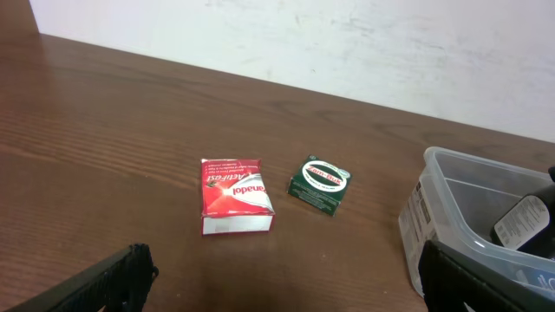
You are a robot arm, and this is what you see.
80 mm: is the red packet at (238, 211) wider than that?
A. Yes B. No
B. No
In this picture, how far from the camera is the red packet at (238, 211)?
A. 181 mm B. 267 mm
B. 267 mm
